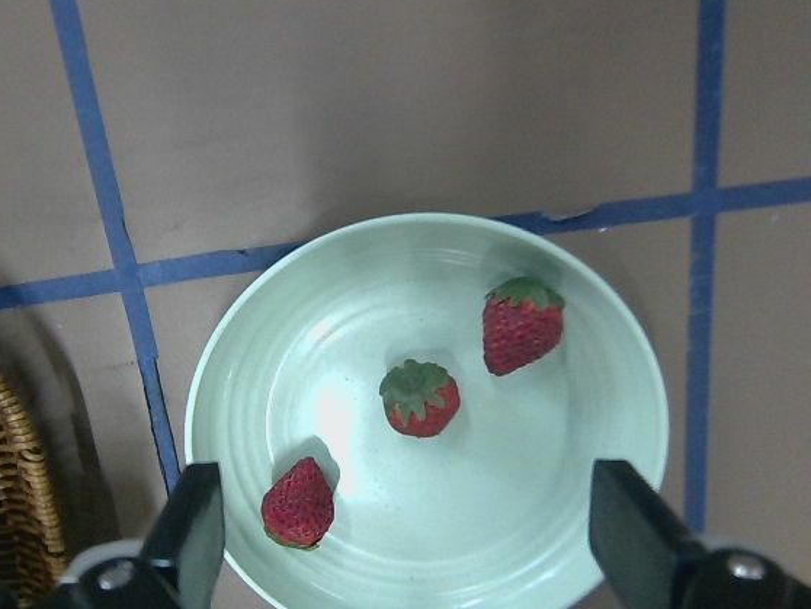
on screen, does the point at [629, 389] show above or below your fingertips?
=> above
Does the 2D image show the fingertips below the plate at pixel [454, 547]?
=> no
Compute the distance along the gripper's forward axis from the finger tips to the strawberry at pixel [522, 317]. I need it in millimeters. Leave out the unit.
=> 100
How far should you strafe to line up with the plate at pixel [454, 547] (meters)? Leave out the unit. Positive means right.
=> 0.03
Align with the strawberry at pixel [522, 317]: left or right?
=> right
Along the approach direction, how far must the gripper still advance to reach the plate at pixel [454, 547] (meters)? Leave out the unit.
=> 0.13
